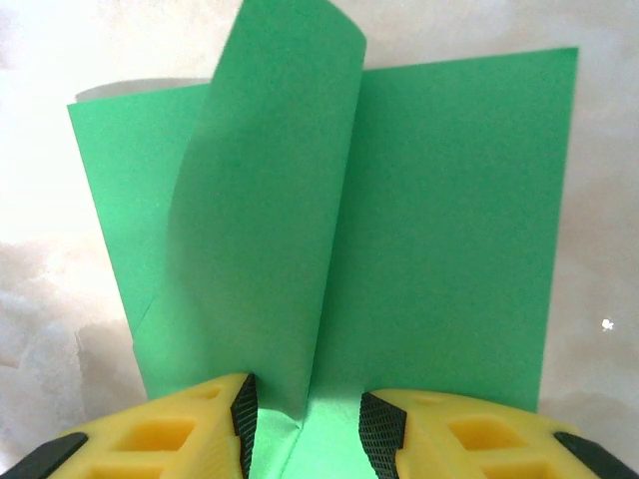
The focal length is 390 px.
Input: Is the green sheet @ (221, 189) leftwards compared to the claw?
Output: yes
